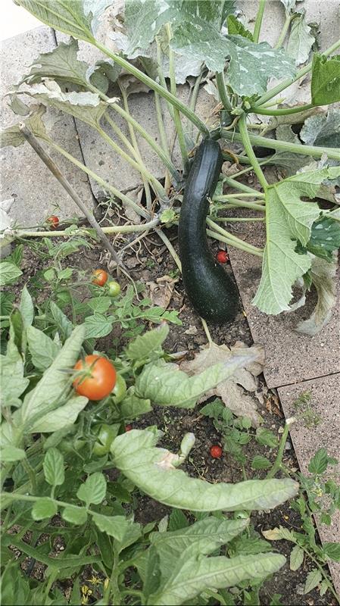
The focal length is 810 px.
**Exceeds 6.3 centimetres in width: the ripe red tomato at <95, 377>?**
no

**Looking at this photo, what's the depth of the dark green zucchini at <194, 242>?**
133 centimetres

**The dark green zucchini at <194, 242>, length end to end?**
29 centimetres

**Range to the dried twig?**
121 centimetres

